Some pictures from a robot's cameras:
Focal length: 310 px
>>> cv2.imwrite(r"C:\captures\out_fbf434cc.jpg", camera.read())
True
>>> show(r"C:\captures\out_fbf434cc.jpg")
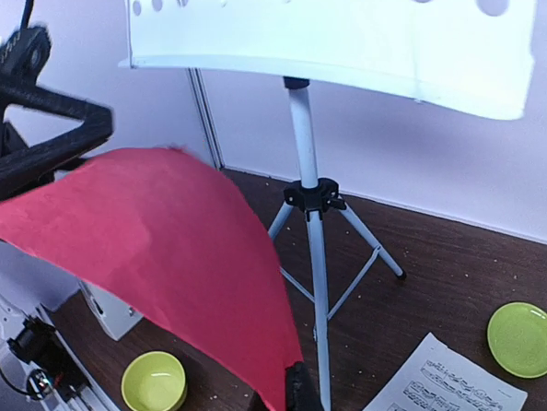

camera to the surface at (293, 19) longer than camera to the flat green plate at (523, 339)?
No

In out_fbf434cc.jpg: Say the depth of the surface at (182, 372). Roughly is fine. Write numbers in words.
Forty-two centimetres

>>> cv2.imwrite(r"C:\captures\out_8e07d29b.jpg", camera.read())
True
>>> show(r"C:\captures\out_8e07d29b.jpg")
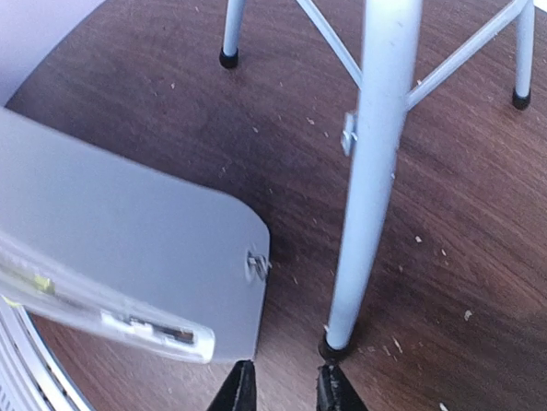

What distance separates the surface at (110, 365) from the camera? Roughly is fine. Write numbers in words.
Twenty-one centimetres

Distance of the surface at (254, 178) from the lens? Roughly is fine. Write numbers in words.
Twenty-five centimetres

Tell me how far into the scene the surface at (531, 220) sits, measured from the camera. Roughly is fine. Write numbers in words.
Nineteen centimetres

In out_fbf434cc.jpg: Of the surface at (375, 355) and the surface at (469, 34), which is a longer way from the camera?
The surface at (375, 355)

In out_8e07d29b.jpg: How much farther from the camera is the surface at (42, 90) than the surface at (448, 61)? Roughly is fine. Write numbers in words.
Twenty-two centimetres

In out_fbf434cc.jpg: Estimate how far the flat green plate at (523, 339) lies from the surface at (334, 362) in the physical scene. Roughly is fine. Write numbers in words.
Thirty-four centimetres

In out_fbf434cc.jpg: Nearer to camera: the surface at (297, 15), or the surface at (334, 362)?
The surface at (297, 15)

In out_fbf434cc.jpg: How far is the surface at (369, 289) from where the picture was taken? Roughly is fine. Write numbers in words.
Fifty-six centimetres

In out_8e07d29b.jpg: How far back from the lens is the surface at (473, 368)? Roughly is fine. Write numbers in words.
Seventeen centimetres

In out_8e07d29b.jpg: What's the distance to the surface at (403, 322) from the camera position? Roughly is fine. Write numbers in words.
Nineteen centimetres

